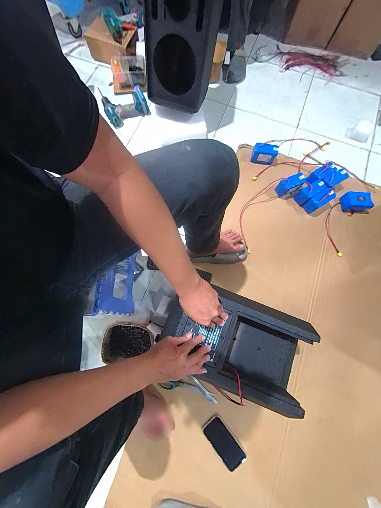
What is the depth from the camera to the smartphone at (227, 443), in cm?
66.0
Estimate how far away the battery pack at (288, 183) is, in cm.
86.1
